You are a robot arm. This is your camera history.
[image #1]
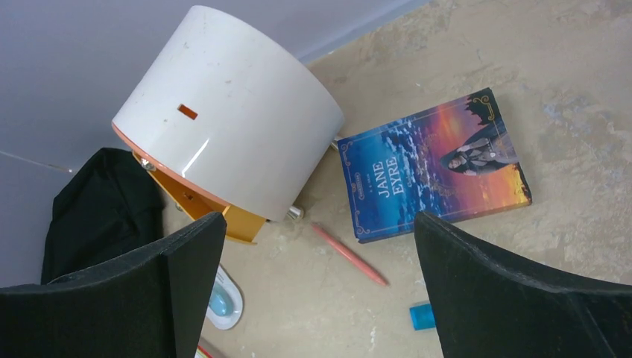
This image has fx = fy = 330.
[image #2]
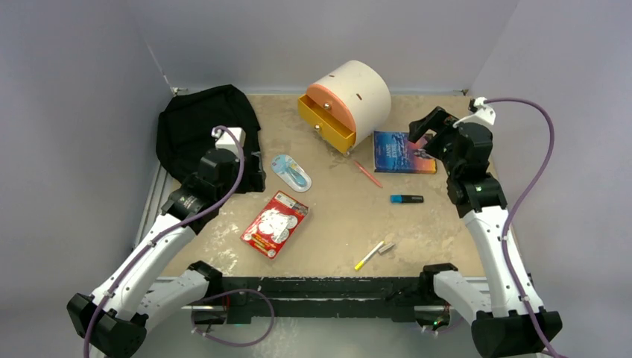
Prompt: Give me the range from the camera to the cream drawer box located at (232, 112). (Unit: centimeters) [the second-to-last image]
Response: It's 32.1 cm away.

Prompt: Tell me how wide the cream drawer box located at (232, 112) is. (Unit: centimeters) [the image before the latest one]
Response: 22.2 cm

